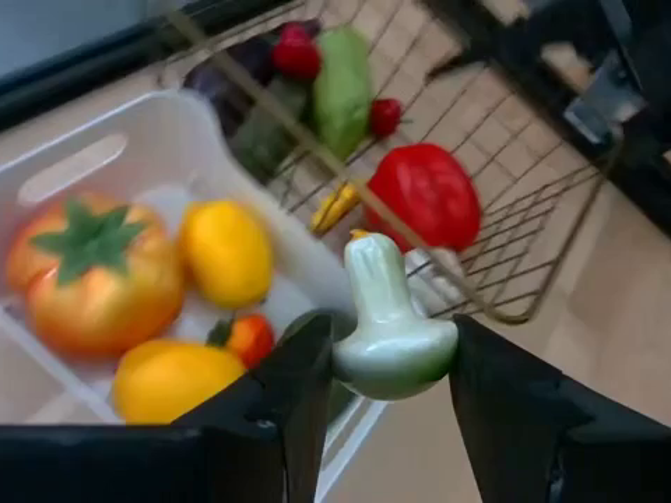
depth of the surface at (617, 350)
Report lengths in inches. The z-distance from the camera to the surface at (617, 350) is 16 in.
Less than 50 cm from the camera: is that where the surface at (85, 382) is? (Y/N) Y
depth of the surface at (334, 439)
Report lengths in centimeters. Relative to the camera, the surface at (334, 439) sits at a depth of 22 cm.
